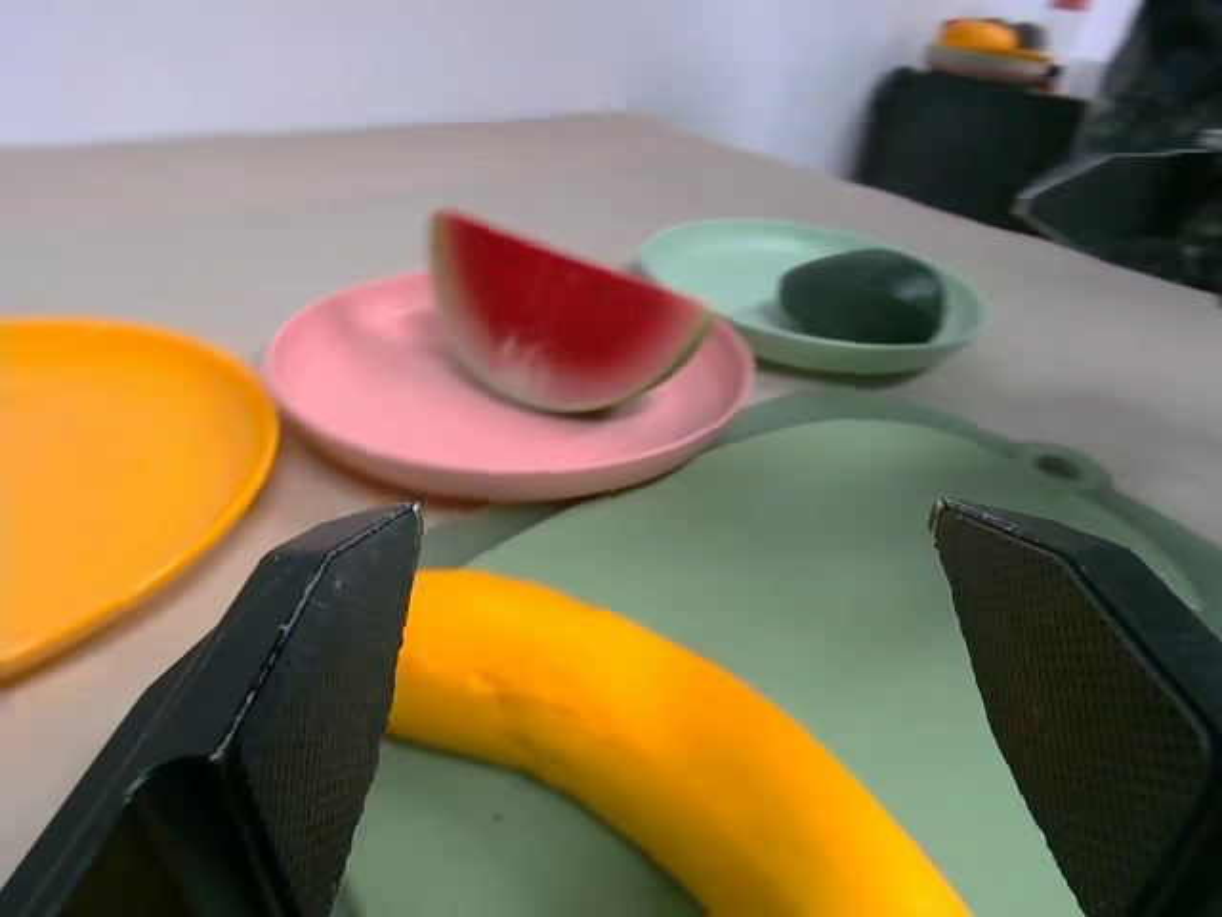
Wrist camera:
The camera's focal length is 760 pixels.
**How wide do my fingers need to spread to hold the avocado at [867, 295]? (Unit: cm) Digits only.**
4.8

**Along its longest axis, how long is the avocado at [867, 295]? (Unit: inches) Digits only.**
3.2

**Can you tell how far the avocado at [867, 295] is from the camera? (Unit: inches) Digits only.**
14.8

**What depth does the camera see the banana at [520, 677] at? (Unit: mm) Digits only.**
161

